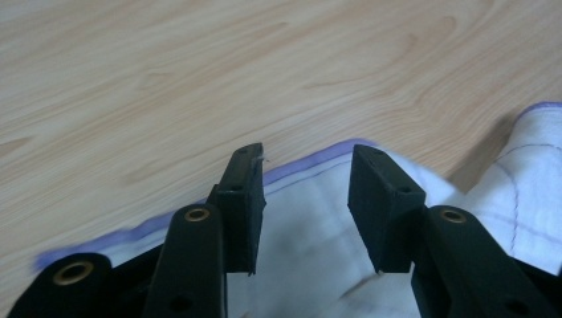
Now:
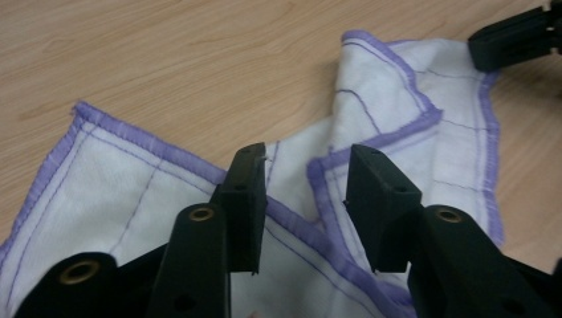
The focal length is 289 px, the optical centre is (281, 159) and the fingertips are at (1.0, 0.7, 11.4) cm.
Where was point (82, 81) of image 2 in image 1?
[188, 133]
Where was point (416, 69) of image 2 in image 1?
out of view
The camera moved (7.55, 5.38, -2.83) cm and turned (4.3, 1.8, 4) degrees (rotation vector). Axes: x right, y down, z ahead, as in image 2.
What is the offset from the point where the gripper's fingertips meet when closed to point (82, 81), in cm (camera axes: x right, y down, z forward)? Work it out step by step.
Same point in image 1: (188, 133)
Lens distortion: small
With the camera's turn undone = (188, 133) rotated by (-4.3, -1.8, -4) degrees = (177, 161)
Shift in x = 177 - 82 = 95 px
Pixels from centre = 177 - 281 = -104 px
Depth = (focal length * move right - pixels from centre * move ahead) / shift = (289 * 7.55 - (-104) * (-2.83)) / 95 = (2181.95 - 294.32) / 95 = 1887.63 / 95 = 19.9 cm
Right of the camera = (x - centre x) * depth / focal length = (82 - 281) * 19.9 / 289 = -13.7 cm
Down from the camera = (y - centre y) * depth / focal length = (81 - 159) * 19.9 / 289 = -5.4 cm
Offset = (right, down, depth) - fingertips = (-13.7, -5.4, 19.9) - (1.0, 0.7, 11.4) = (-14.7, -6.1, 8.5) cm
Between the fingers? no
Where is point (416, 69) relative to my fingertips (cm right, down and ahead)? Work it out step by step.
Same point in image 1: out of view, so can't triangulate
Estimated depth: about 19.7 cm
Right of the camera = (x - centre x) * depth / focal length = (416 - 281) * 19.7 / 289 = 9.2 cm
Down from the camera = (y - centre y) * depth / focal length = (69 - 159) * 19.7 / 289 = -6.1 cm
Offset = (right, down, depth) - fingertips = (9.2, -6.1, 19.7) - (1.0, 0.7, 11.4) = (8.2, -6.8, 8.3) cm
Between the fingers? no
